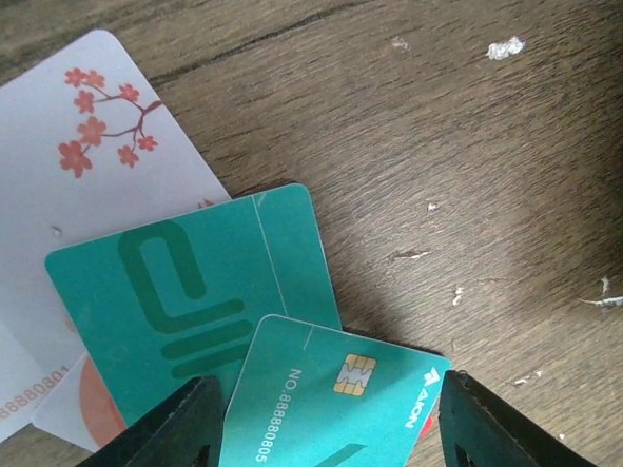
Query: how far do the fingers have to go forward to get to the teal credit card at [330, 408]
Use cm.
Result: 0.7 cm or so.
